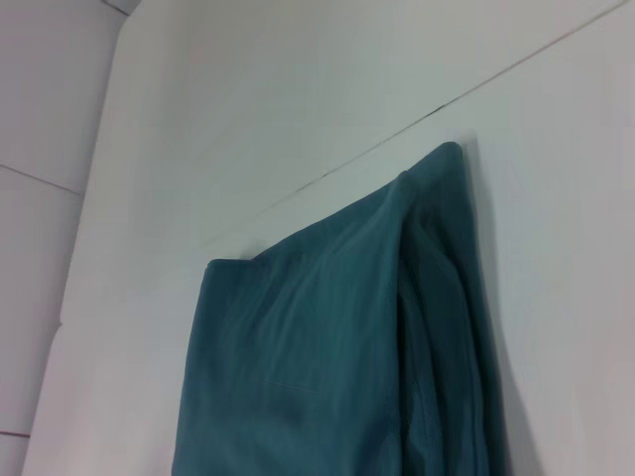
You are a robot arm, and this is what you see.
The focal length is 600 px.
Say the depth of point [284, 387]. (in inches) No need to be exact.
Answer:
14
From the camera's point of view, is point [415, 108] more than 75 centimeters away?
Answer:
Nope.
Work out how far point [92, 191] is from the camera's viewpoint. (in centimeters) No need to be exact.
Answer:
95
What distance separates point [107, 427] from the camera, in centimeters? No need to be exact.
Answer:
63
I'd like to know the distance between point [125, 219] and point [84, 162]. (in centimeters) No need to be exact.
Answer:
26
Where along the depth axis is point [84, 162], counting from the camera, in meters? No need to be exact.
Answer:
1.00
